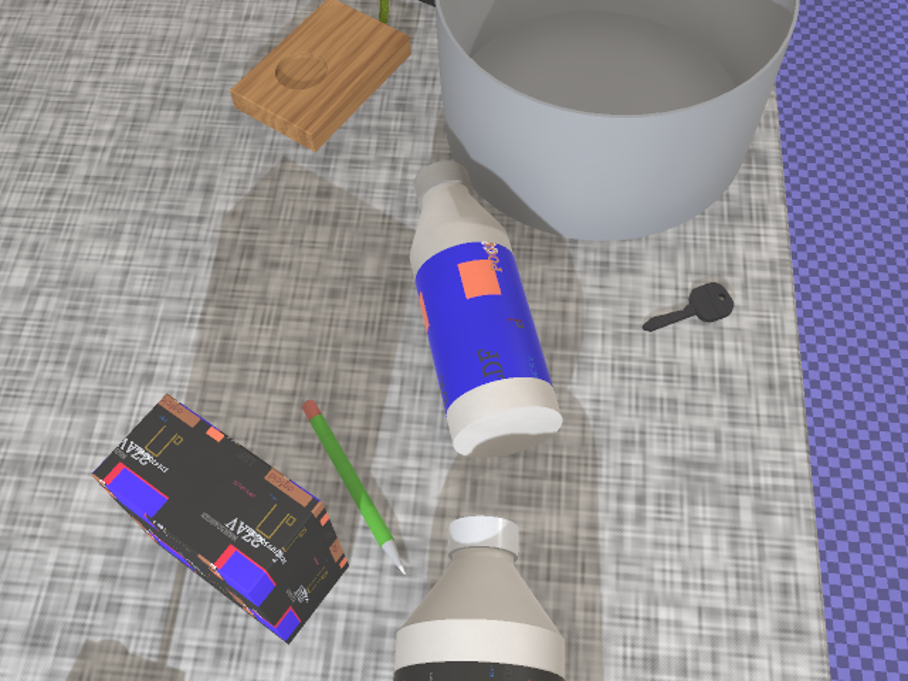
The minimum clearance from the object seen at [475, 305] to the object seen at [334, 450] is 4.6 cm.
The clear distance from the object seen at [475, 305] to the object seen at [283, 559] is 6.9 cm.
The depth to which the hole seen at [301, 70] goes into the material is 0.5 cm.
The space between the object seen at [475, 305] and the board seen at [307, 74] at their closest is 7.7 cm.
